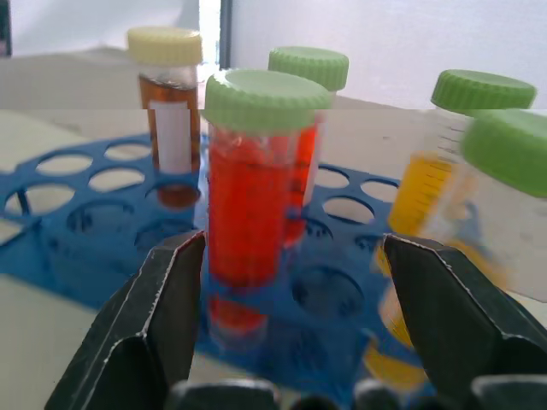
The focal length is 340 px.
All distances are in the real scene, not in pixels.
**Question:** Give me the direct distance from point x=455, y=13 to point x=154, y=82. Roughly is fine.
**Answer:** 78 cm

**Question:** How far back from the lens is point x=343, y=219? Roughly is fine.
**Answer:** 18 cm

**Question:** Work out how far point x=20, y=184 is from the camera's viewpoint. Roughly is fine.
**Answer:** 17 cm

